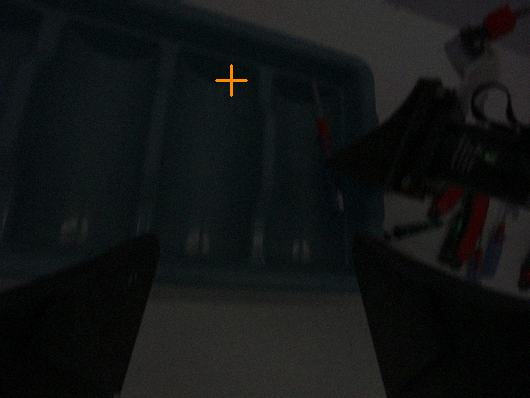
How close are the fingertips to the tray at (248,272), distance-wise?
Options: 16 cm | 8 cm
16 cm
